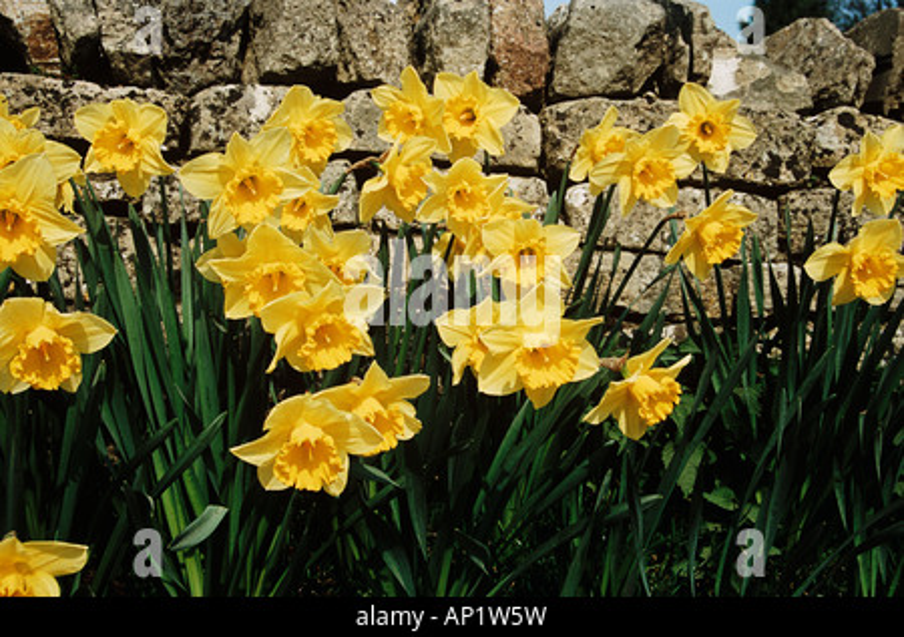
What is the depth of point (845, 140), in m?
1.33
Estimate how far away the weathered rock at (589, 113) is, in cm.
124.6
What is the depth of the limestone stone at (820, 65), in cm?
139.5
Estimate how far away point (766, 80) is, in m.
1.37
